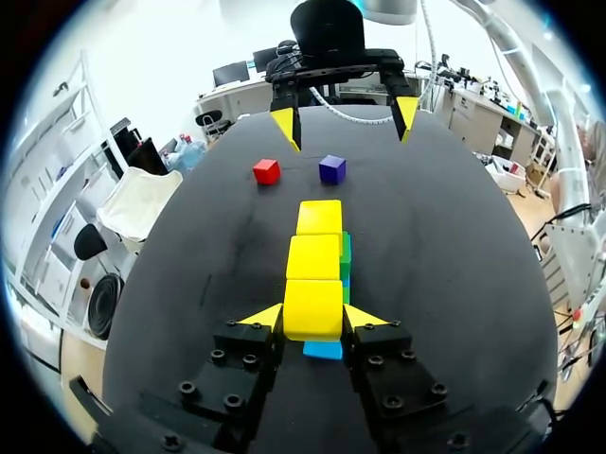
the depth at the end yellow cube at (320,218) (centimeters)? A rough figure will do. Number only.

14

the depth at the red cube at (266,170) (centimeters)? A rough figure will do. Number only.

29

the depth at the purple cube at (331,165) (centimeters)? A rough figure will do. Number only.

28

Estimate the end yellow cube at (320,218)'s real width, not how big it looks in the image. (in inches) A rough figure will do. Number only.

1

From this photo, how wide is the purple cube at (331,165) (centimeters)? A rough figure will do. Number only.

4

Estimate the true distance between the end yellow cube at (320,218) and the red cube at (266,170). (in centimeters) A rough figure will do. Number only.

19

